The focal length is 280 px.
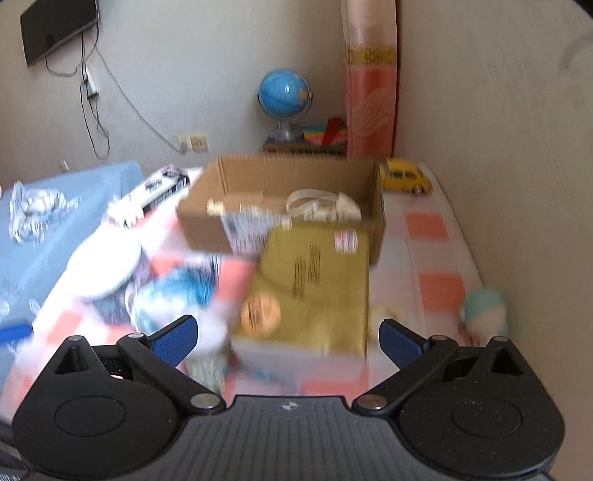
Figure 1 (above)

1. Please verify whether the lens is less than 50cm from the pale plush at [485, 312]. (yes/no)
yes
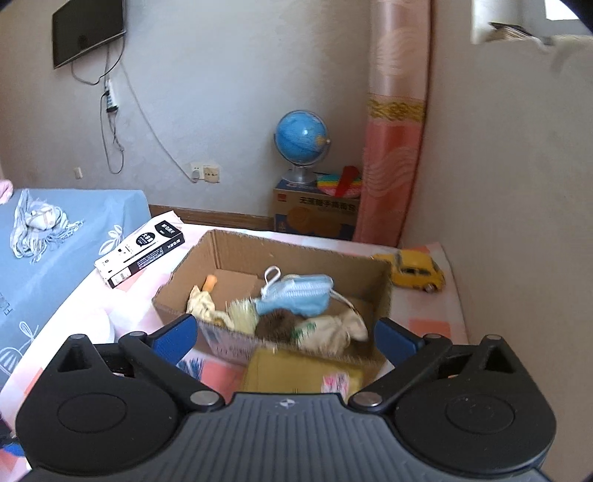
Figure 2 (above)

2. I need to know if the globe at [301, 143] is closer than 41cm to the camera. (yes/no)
no
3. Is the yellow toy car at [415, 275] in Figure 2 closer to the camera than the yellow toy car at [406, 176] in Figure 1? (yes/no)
yes
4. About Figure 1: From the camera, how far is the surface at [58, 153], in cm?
135.5
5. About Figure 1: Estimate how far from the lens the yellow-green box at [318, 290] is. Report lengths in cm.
21.1
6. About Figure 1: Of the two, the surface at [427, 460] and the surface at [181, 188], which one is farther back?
surface at [181, 188]
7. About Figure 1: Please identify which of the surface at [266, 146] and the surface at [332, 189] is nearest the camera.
surface at [332, 189]
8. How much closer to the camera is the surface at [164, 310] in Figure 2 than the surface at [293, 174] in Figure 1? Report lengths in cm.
14.3
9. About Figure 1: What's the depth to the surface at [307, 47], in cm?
97.7
